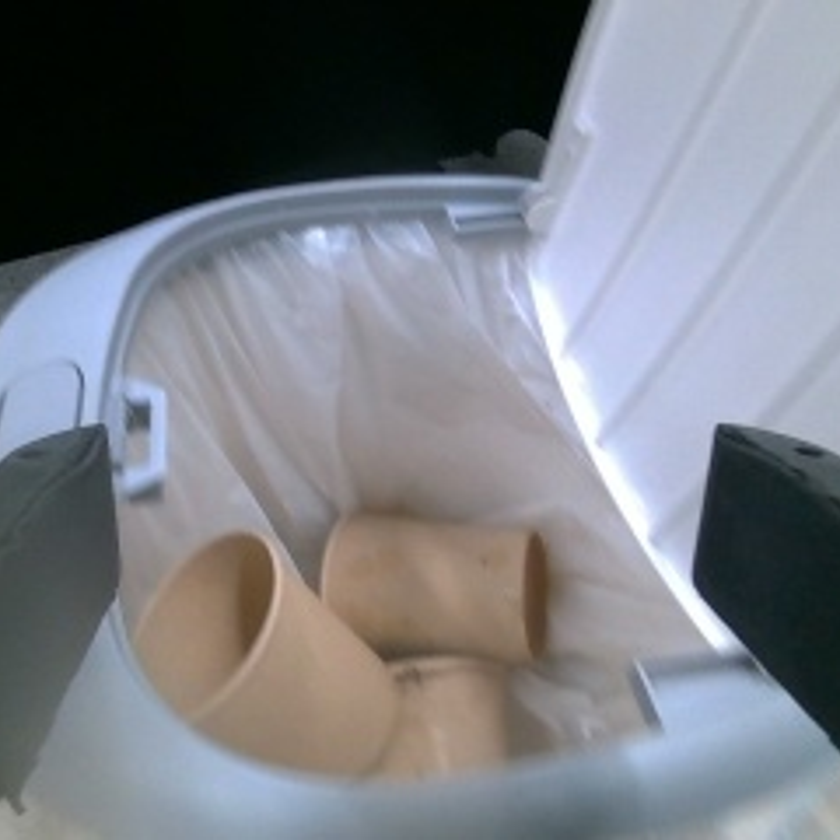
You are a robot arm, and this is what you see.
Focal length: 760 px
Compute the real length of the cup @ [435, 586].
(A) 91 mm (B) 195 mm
(A)
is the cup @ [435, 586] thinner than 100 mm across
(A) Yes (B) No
(A)
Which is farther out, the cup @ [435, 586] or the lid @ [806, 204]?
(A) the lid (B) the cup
(B)
